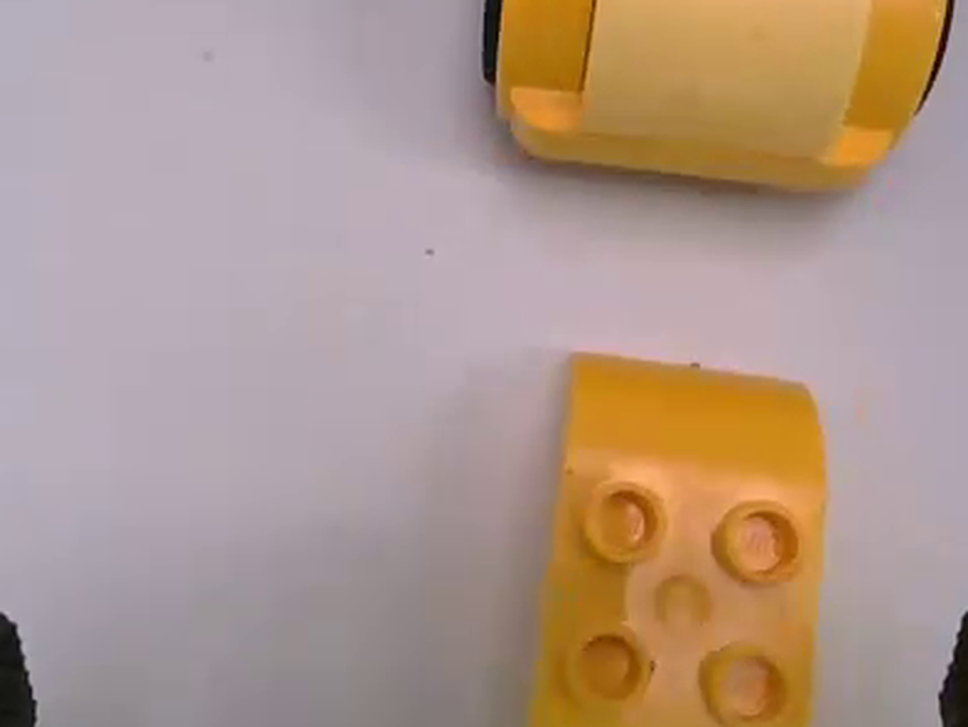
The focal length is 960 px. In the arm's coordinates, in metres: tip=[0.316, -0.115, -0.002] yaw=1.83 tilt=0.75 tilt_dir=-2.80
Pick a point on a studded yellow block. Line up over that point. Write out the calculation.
Studded yellow block: pixel (679, 595)
Spot straight below the gripper: (511, 647)
Offset right in the picture ≈ 0.020 m
Offset up in the picture ≈ 0.006 m
Picture right, in the arm's axes = (cos(yaw), sin(yaw)) = (cos(1.83), sin(1.83)) = (-0.256, 0.967)
Picture up, in the arm's axes = (-sin(yaw), cos(yaw)) = (-0.967, -0.256)
Move = offset right * picture right + offset up * picture up = 0.020 * (-0.256, 0.967) + 0.006 * (-0.967, -0.256) = (-0.011, 0.018) m
New position = tip + move = (0.316, -0.115) + (-0.011, 0.018) = (0.305, -0.097) m
Length of the move = sqrt((-0.011)^2 + 0.018^2) = 0.021 m
Lined up before the move (within 0.02 m)? 0.021 >= 0.02, so no
